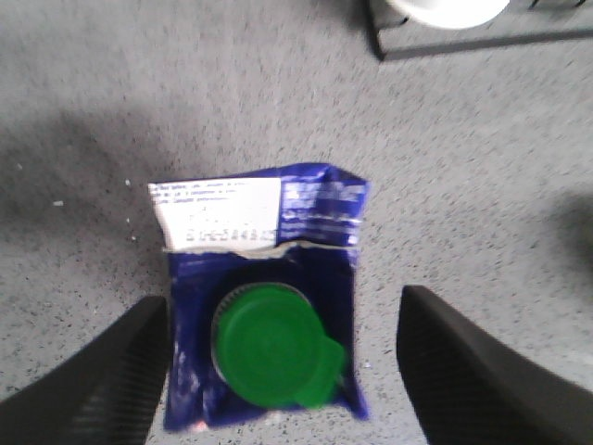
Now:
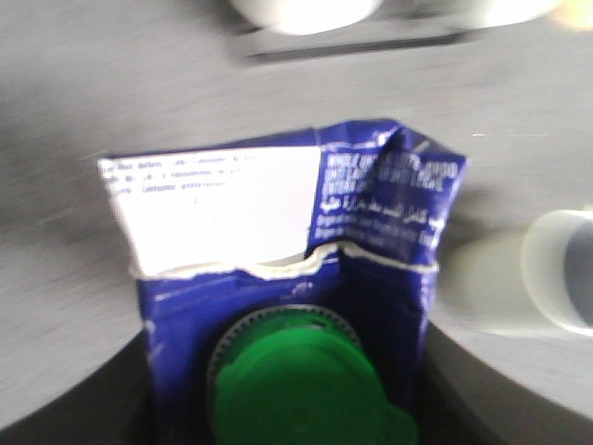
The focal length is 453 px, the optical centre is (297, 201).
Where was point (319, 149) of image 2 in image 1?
moved
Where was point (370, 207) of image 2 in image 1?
moved
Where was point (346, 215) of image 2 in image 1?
moved
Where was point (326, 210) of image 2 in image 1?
moved
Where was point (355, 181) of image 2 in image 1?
moved
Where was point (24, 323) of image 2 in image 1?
hidden
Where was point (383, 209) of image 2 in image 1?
moved
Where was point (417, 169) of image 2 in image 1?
moved
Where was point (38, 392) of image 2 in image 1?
hidden
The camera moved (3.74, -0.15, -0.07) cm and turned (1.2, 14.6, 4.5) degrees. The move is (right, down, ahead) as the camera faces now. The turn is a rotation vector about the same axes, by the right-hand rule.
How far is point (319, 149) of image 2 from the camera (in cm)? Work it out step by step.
In image 1: it moved, so can't triangulate
Estimated depth ≈ 7.3 cm
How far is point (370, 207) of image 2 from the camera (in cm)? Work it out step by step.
In image 1: it moved, so can't triangulate
Estimated depth ≈ 8.2 cm
